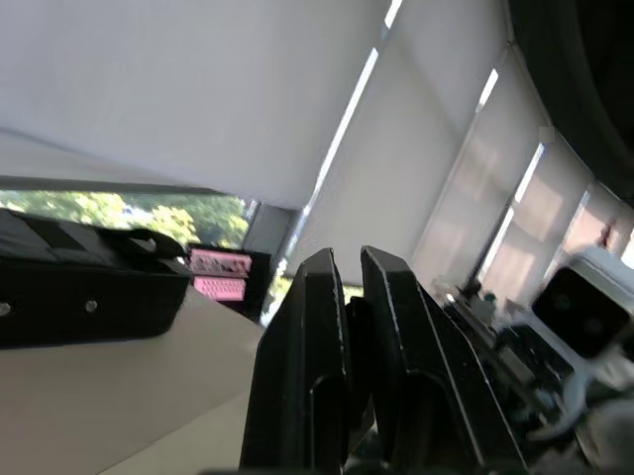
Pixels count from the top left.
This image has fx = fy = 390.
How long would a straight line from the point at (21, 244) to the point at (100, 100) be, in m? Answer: 0.456 m
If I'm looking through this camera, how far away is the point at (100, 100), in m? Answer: 0.755 m
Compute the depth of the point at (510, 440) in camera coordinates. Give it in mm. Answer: 57 mm
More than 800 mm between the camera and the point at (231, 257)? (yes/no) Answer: Yes
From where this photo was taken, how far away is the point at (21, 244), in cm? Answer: 40.3 cm
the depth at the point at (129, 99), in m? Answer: 0.803 m
